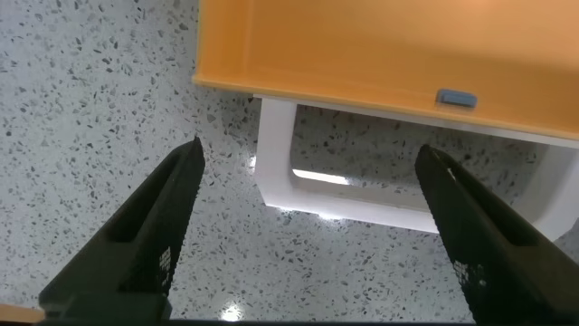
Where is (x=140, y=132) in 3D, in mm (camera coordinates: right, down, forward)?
(-85, -19, 169)

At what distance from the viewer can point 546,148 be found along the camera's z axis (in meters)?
0.157

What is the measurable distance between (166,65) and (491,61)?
16.4 centimetres

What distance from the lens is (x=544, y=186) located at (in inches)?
5.26

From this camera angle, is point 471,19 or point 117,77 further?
point 117,77

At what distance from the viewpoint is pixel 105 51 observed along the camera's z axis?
0.509 feet

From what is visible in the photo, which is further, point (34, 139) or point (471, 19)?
point (34, 139)

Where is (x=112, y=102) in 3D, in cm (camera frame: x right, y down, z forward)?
(-9.8, -3.6, 16.4)

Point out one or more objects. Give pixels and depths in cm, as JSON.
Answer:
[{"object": "handle", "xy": [362, 204], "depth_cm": 13.7}]

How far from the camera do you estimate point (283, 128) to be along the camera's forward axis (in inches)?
4.95

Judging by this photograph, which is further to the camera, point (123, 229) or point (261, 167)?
point (261, 167)

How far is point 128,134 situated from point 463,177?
169 mm

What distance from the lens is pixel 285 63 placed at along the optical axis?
0.486ft

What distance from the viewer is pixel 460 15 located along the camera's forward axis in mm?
136

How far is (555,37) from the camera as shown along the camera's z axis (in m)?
0.136

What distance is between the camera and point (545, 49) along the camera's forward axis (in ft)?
0.452

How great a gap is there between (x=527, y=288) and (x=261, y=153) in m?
0.098
